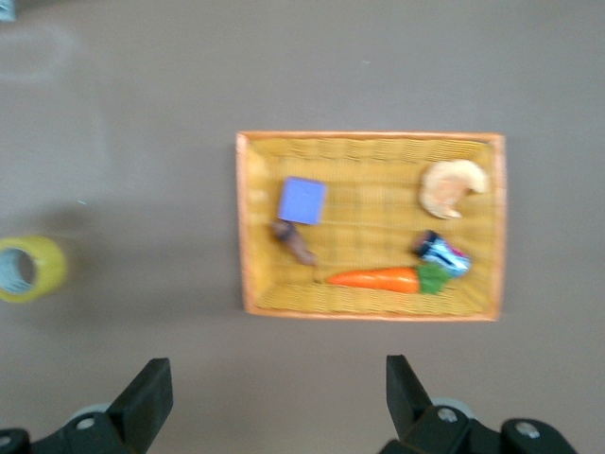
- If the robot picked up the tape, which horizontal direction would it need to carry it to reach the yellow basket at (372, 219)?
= right
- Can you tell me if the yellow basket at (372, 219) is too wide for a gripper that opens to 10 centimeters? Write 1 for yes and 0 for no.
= 1
